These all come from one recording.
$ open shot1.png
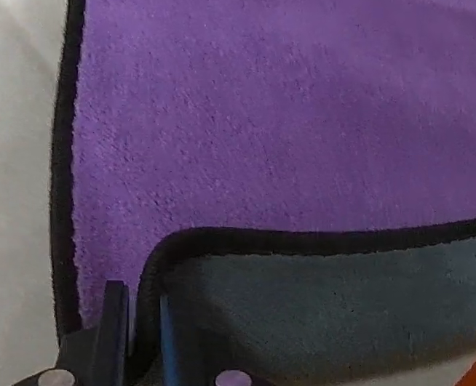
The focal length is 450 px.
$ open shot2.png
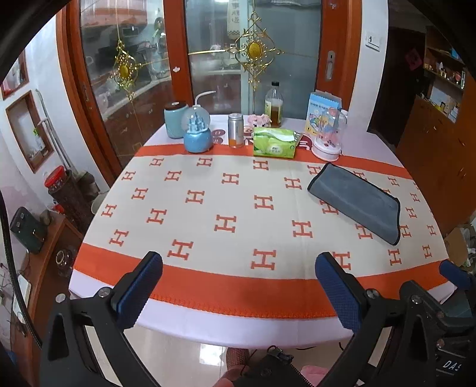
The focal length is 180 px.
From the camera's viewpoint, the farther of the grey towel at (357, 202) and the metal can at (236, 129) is the metal can.
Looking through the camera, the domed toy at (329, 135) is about 20.6 inches away.
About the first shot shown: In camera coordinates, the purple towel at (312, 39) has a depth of 6.7 inches.
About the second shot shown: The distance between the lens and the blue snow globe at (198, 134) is 21.7 inches.
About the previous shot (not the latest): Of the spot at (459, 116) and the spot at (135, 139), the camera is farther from the spot at (459, 116).
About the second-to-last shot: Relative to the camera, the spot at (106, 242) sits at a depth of 5.5 inches.
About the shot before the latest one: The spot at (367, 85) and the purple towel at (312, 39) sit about 1.1 inches from each other.
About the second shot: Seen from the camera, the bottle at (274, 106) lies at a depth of 25.4 inches.
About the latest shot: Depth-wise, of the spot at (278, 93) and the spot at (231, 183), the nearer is the spot at (231, 183).
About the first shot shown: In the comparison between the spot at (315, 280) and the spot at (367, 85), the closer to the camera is the spot at (315, 280).
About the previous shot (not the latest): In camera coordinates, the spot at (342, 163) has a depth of 6.4 inches.
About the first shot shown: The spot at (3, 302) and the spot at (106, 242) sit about 1.7 inches from each other.
